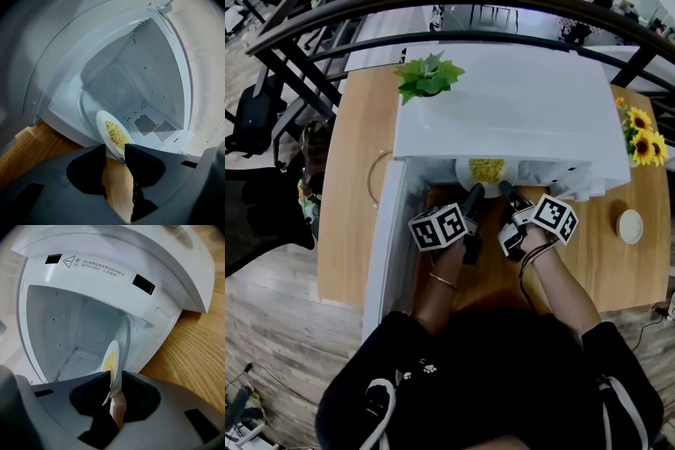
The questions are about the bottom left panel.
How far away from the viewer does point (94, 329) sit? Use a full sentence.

Along the camera's viewing axis, point (94, 329) is 13.1 inches out.

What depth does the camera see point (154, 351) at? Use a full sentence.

Point (154, 351) appears at a camera distance of 3.4 inches.

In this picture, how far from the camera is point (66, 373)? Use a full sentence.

From where the picture was taken, point (66, 373) is about 8.9 inches away.

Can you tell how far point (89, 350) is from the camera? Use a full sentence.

Point (89, 350) appears at a camera distance of 15.2 inches.

